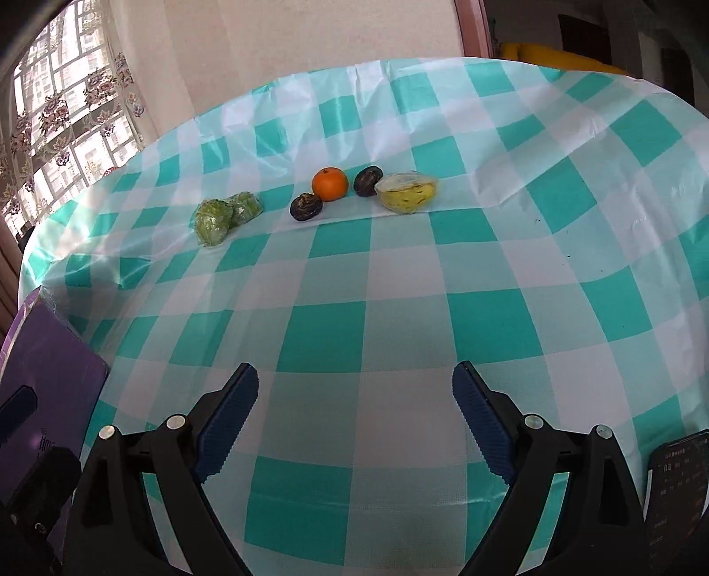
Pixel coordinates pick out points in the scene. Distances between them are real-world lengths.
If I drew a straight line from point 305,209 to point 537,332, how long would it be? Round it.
About 25 centimetres

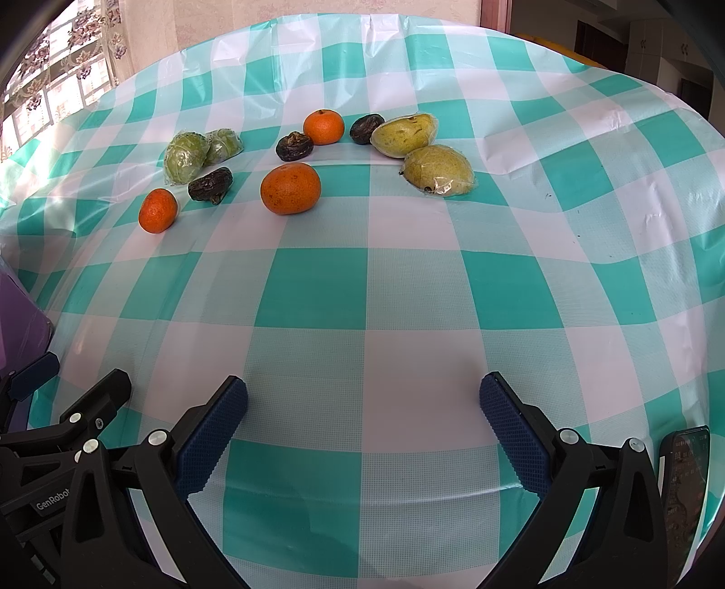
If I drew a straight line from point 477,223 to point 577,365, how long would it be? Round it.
About 12 centimetres

